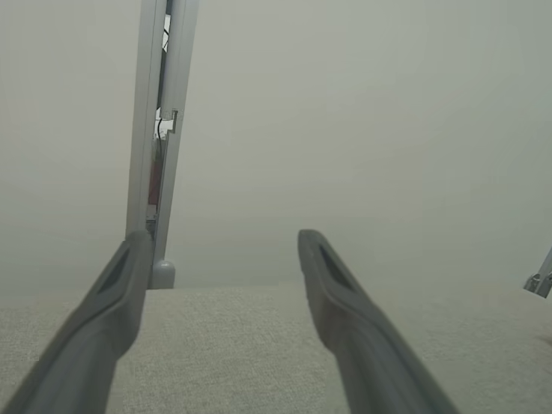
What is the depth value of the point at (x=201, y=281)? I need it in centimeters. 67cm, roughly.
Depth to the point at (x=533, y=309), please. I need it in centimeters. Looks like 49cm.
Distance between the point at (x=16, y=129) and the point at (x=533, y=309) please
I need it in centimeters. It comes to 71cm.
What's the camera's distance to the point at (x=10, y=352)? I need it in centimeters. Approximately 23cm.
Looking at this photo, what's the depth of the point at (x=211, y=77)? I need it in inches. That's 21in.
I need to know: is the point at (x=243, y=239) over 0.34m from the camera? yes
